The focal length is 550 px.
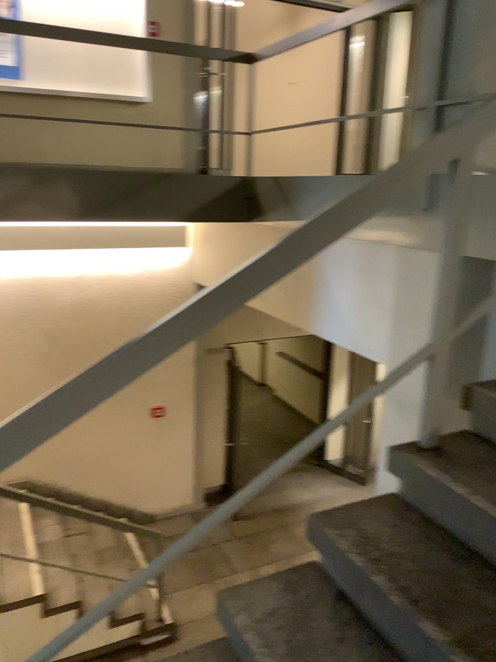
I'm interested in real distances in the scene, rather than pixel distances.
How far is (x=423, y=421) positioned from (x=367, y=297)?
3.20 ft

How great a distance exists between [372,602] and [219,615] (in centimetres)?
39

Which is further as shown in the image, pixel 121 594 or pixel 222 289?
pixel 121 594

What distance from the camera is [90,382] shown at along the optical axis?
118cm

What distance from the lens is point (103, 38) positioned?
3.68m

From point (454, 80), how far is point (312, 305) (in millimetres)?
2049

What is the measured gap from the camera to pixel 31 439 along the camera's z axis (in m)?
1.15

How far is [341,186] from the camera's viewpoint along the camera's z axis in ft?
10.6

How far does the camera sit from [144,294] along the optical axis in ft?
4.35

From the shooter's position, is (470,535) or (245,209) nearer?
(470,535)

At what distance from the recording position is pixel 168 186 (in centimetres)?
415

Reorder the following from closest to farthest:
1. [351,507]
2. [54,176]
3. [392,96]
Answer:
[351,507], [392,96], [54,176]

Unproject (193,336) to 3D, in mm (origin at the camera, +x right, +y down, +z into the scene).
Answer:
(-121, 28, 1252)

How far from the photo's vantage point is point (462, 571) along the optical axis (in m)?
1.38

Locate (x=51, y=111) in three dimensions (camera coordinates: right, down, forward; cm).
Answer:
(-131, -142, 367)

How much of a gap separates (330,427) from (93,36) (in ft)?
11.0

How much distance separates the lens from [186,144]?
4.20 metres

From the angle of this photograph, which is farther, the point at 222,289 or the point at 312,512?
the point at 312,512

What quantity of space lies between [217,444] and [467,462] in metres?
0.88

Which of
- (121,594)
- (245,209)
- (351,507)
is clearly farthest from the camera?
(245,209)

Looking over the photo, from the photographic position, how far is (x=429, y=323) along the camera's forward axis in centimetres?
300

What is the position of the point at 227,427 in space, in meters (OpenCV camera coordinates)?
(-0.04, 0.20, 1.09)

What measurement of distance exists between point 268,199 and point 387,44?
1.47 meters
